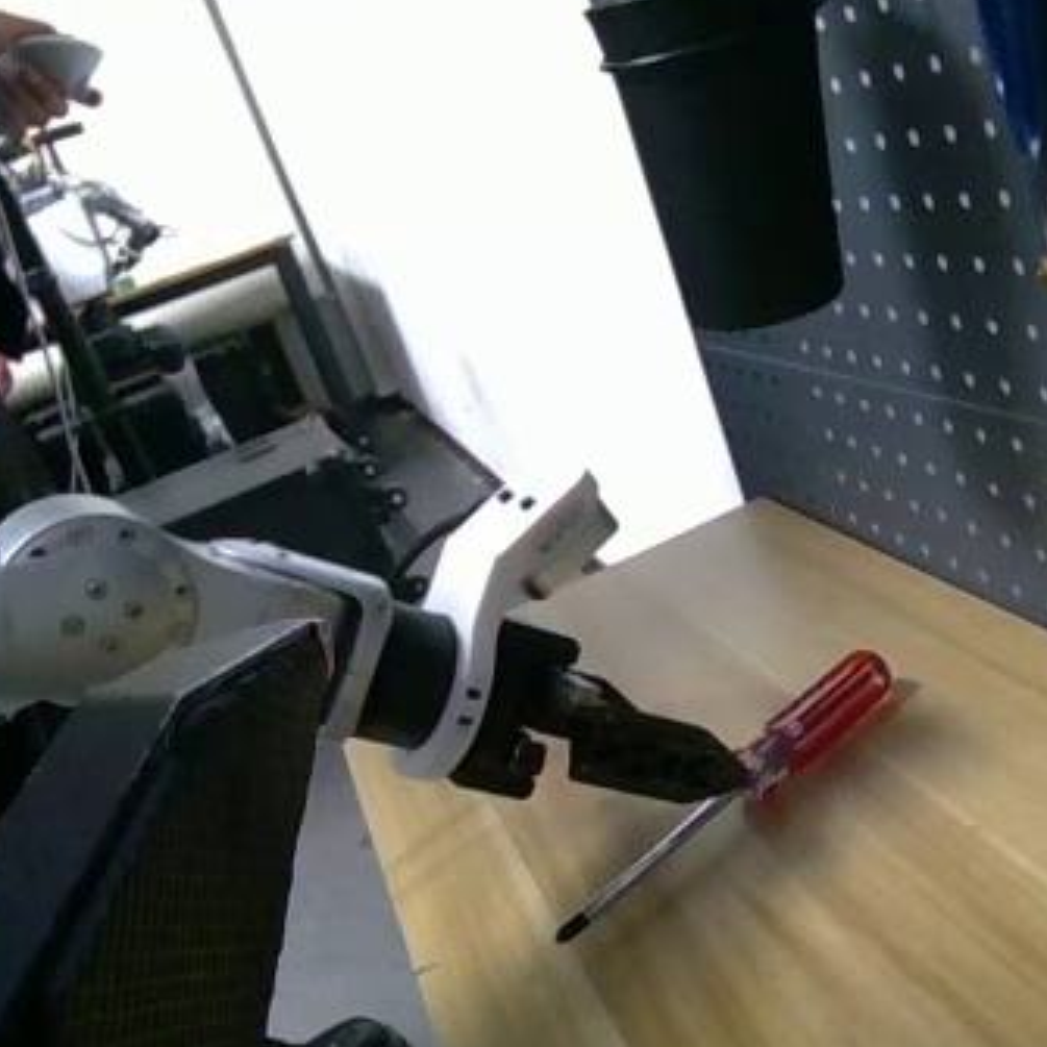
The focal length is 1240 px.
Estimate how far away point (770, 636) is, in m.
0.61
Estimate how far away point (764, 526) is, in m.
0.75
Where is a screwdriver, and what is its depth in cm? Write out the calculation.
Position in the image: (826, 714)
Edges: (558, 937), (887, 663)
Span in the image = √((887 − 558)² + (937 − 663)²) = 428 px
Actual span ≈ 17.5 cm
Depth = focal length × actual span / span in the image = 1240 × 17.5 / 428 = 50.7 cm
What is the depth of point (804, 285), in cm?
44.3
